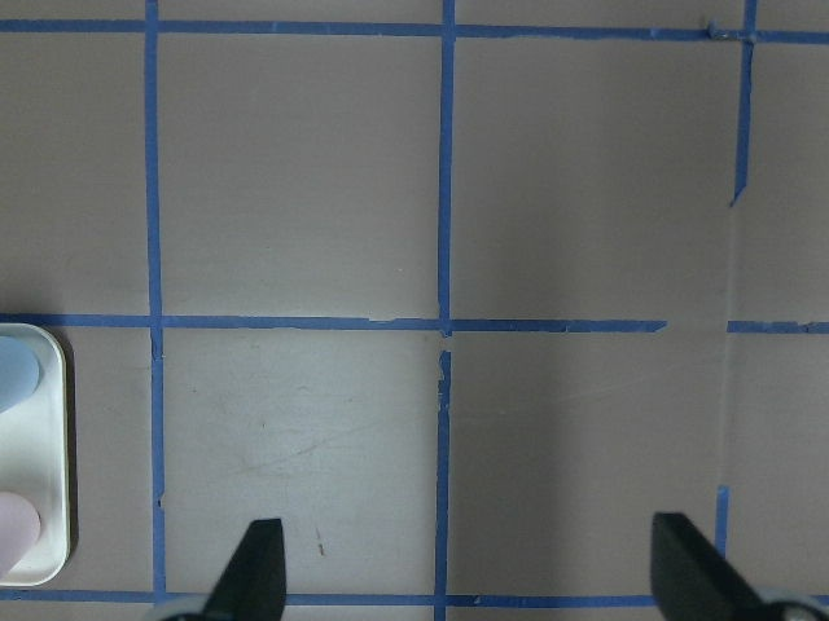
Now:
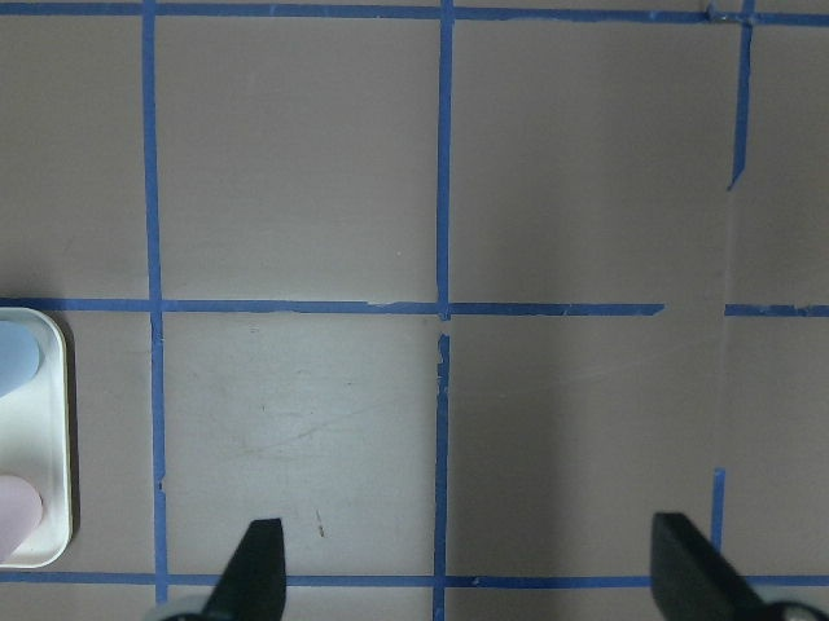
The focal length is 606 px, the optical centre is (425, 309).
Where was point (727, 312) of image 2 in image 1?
[729, 329]
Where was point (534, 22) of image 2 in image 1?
[535, 40]
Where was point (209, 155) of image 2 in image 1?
[210, 172]
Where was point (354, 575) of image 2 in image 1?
[354, 593]
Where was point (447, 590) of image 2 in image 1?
[448, 609]
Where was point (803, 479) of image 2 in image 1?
[808, 497]
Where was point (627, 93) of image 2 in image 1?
[628, 110]
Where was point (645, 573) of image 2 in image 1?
[647, 592]
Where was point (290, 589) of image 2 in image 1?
[290, 608]
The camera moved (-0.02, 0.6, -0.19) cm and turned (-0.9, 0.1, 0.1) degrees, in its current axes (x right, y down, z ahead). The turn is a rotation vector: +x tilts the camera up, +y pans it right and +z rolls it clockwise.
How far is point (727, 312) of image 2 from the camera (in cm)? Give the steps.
Same point in image 1: (729, 329)
Lens distortion: small
Corrected for the turn = (729, 329) rotated by (0.9, -0.1, -0.1) degrees = (728, 319)
Disparity in y = 319 − 312 = 7 px, too small to triangulate
Estimated depth ≈ 50.9 cm
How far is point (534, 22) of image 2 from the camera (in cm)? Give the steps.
Same point in image 1: (535, 40)
Lens distortion: small
Corrected for the turn = (535, 40) rotated by (0.9, -0.1, -0.1) degrees = (534, 28)
Disparity in y = 28 − 22 = 6 px, too small to triangulate
Estimated depth ≈ 47.9 cm
